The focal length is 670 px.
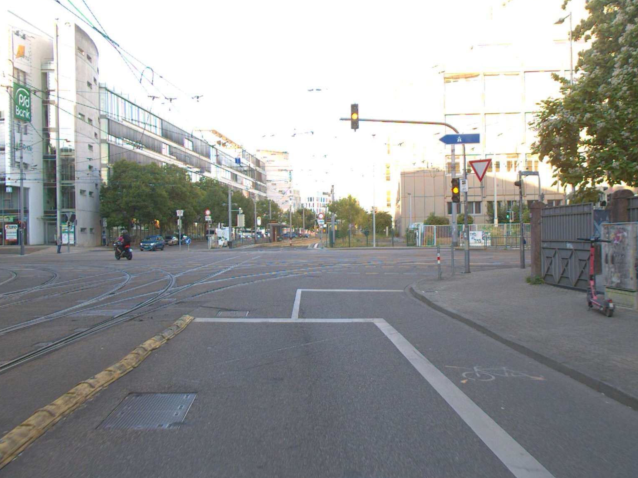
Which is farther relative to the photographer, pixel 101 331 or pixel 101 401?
pixel 101 331

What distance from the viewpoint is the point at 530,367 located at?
7.86 m

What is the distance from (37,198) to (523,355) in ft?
262

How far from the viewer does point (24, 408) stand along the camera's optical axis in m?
6.15

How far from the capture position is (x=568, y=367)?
7.52m

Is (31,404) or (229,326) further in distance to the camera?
(229,326)

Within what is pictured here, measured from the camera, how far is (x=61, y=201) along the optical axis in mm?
79219

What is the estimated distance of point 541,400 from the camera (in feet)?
20.4

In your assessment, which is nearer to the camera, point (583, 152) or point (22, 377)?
point (22, 377)

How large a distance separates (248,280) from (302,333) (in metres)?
11.2

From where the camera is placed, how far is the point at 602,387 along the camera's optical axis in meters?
6.69

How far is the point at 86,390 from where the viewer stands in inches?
252

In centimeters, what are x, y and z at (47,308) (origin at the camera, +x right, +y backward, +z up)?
(-591, -1483, -145)

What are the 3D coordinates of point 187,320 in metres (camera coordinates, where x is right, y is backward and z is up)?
(-2.23, -11.47, -1.33)

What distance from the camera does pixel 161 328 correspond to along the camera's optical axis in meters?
11.1

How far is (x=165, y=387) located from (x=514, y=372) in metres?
3.87

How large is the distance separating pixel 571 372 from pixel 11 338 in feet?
26.4

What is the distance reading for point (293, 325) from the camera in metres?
11.5

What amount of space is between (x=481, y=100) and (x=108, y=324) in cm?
7297

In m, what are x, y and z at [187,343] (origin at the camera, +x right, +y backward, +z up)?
(-1.87, -9.60, -1.42)

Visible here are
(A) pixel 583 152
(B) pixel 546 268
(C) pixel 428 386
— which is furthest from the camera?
(A) pixel 583 152

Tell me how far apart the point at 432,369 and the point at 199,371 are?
270cm

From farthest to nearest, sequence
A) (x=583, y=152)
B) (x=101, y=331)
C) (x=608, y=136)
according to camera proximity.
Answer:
(x=583, y=152), (x=608, y=136), (x=101, y=331)
